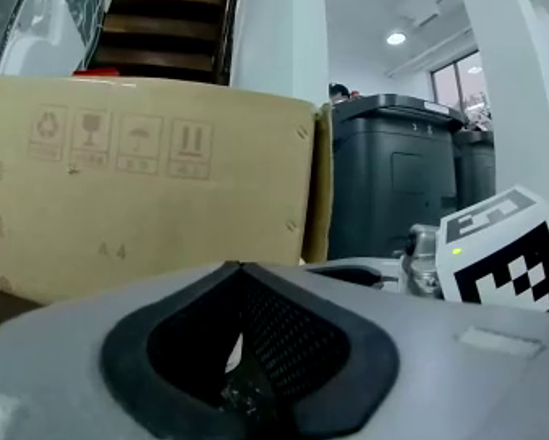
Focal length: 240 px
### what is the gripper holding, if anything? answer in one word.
nothing

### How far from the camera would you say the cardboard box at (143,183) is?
About 0.252 m

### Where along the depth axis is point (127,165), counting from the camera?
About 0.240 m

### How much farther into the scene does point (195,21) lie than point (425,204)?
About 0.530 m

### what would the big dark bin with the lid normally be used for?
it's normally used for holding trash or other waste.

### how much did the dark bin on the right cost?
i can't tell its price from a photo.

